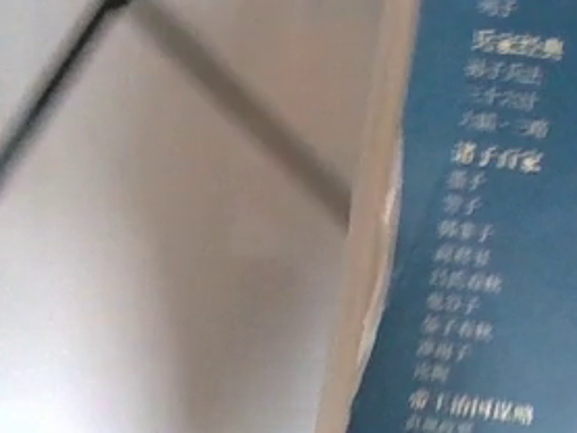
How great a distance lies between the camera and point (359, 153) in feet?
0.603

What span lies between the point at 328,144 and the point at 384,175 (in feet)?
0.226

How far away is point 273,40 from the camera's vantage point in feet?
0.557

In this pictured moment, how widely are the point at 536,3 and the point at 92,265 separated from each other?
8.0 cm

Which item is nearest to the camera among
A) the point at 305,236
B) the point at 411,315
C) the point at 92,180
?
the point at 411,315

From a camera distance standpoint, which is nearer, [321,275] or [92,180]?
[92,180]

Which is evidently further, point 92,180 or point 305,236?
point 305,236

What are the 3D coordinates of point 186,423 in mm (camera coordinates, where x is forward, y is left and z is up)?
(153, 19, -39)

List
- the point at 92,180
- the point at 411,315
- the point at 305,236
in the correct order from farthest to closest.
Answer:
1. the point at 305,236
2. the point at 92,180
3. the point at 411,315

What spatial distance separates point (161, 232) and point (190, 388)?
0.099ft

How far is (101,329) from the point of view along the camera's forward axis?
142 mm

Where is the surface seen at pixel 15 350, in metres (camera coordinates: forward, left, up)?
(0.132, 0.045, -0.022)

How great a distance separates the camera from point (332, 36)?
180 mm

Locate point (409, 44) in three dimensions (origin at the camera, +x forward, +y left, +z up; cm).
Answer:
(11.0, -1.5, 2.2)

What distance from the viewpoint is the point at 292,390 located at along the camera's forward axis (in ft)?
0.557

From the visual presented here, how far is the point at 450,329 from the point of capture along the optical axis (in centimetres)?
10.8

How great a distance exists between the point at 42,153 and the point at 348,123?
7.1cm

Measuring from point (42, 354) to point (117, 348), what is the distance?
0.014 metres

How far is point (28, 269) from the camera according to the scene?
134 mm

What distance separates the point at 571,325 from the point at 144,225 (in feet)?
0.247

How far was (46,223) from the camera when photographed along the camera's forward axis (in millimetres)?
137

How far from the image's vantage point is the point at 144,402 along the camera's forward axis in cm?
14.7

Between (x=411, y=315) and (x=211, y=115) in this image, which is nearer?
(x=411, y=315)
